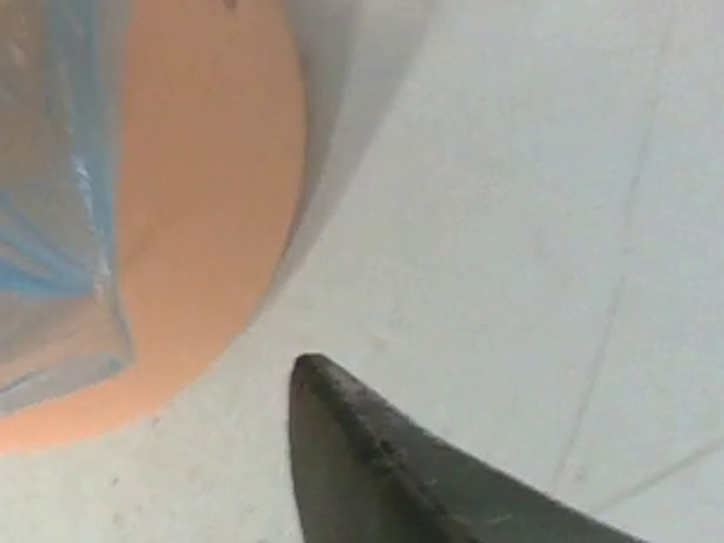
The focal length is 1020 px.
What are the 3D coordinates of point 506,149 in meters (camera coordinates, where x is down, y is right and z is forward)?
(-0.037, 0.040, 0.321)

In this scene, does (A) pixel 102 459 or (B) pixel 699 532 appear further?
(A) pixel 102 459

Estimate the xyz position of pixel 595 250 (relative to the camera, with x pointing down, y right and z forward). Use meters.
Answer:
(-0.006, 0.063, 0.309)

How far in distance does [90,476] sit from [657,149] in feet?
0.70

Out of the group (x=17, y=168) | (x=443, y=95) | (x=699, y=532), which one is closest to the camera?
(x=17, y=168)

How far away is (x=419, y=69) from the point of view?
13.14 inches

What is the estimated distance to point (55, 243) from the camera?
0.601 ft

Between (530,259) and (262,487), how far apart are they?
0.362 feet

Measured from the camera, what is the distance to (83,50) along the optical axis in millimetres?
181

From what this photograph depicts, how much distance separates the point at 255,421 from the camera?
1.105 ft

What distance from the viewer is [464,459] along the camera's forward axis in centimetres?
10.6

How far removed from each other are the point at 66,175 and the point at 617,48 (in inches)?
7.39

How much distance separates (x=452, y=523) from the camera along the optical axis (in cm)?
9.0

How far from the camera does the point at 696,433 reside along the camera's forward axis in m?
0.29

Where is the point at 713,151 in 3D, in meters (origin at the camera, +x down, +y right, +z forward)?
(-0.033, 0.091, 0.302)

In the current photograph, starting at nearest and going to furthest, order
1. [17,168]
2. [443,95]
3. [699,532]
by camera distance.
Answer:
[17,168], [699,532], [443,95]

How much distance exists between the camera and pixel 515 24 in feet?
1.07

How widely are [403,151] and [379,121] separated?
0.01 meters

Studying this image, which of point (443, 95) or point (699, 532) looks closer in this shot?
point (699, 532)

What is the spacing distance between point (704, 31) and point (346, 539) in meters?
0.23

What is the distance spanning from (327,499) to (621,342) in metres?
0.19

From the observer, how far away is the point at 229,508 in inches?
13.21

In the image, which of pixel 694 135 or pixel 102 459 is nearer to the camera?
pixel 694 135
